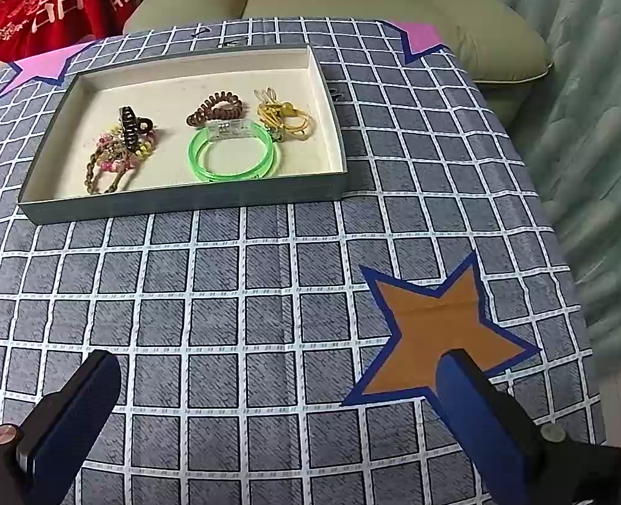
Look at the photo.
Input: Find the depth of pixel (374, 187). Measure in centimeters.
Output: 32.5
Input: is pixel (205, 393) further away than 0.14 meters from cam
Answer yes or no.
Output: yes
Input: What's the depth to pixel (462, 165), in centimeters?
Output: 35.4
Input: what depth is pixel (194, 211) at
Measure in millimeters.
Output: 301
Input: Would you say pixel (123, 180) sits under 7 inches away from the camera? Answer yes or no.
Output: no
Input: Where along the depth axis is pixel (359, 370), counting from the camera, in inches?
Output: 9.7
